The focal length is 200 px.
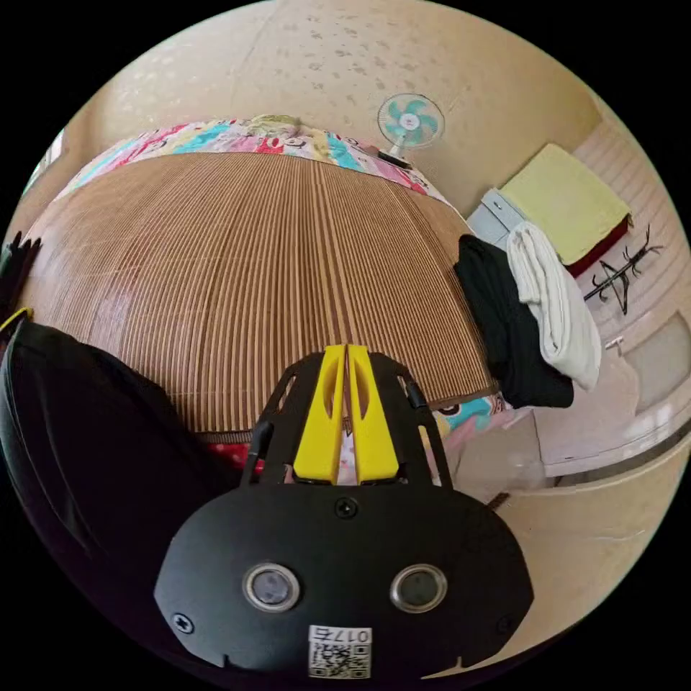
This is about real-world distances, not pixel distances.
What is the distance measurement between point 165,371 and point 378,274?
34.9 centimetres

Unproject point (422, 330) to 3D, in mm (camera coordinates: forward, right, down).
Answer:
(325, 126, -37)

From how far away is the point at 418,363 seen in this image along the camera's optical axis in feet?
0.96

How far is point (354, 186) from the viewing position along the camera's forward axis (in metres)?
0.51

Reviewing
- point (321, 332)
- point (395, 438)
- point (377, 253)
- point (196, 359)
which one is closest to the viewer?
point (395, 438)

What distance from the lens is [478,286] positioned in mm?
334

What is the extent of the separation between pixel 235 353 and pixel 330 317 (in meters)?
0.13

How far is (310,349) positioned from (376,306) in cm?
12.9

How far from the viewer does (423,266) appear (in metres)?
0.41

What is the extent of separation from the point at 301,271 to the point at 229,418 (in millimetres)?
223

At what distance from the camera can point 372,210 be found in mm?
461

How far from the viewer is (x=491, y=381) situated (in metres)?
0.34

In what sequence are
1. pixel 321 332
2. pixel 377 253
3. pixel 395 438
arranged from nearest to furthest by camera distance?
1. pixel 395 438
2. pixel 321 332
3. pixel 377 253

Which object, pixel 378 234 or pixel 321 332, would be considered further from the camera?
pixel 378 234

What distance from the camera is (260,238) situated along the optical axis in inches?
11.32

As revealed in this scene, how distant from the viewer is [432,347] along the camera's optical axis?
1.045 ft

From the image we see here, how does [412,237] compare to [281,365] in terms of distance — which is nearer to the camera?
[281,365]

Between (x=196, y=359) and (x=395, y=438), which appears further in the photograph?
(x=196, y=359)

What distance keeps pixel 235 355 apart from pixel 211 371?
1.25 inches

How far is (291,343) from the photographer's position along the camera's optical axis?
0.23 meters

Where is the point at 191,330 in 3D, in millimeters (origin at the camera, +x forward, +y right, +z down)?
(193, -181, -26)

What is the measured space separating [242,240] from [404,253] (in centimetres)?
32.8

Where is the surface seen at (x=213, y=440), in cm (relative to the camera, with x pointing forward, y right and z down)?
(16.3, -13.2, 8.7)
